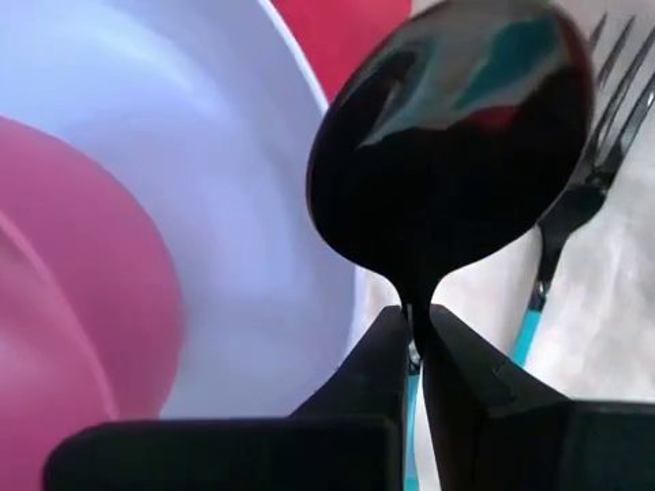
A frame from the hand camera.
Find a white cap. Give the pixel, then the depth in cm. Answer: No white cap in view, so I can't say.
If I'm looking through this camera, how far away is the teal-handled fork? Use a full sentence. Answer: The distance between the lens and the teal-handled fork is 14 centimeters.
Find the dark spoon and give the pixel. Answer: 449,137
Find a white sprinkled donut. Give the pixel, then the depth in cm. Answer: There isn't a white sprinkled donut in this view.
